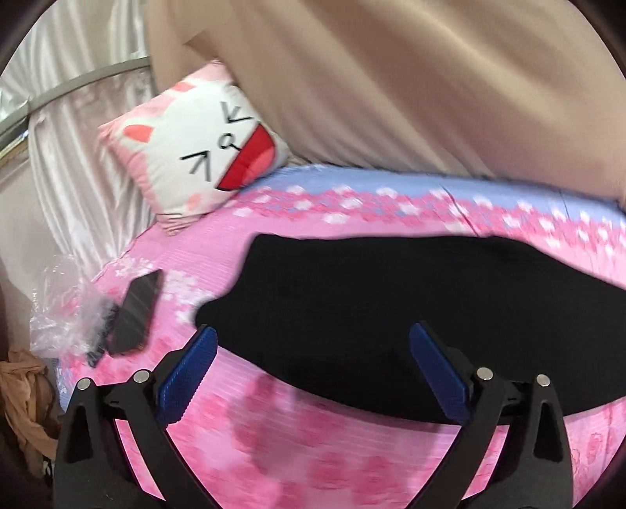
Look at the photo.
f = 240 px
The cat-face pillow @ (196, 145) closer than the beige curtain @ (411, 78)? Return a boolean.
False
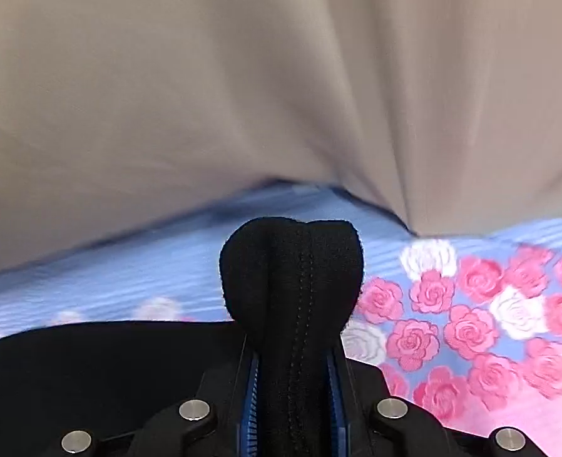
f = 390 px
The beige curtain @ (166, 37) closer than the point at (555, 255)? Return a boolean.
True
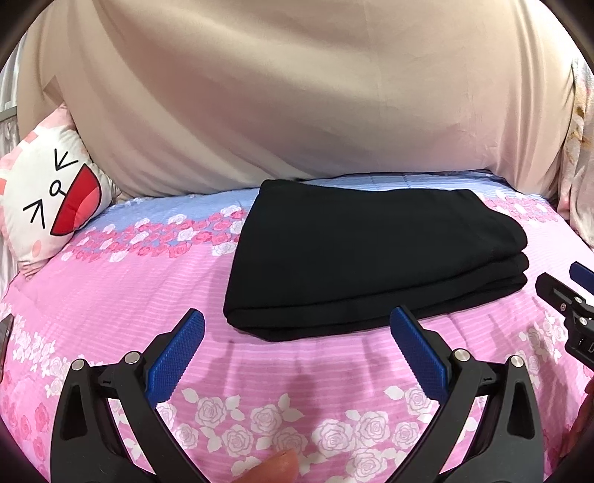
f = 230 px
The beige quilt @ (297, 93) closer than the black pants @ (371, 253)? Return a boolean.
False
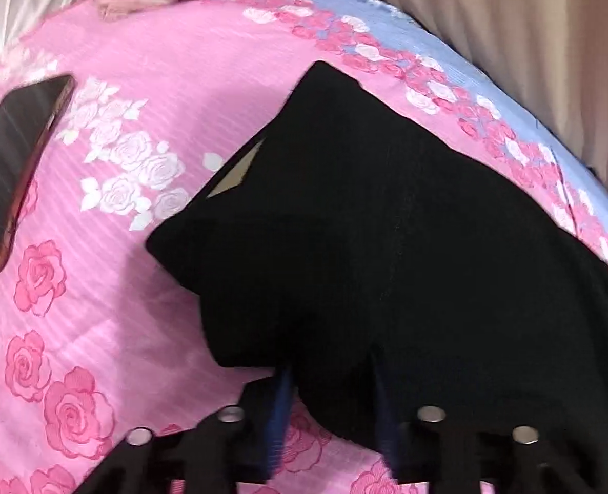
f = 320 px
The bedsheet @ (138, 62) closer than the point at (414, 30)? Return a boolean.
True
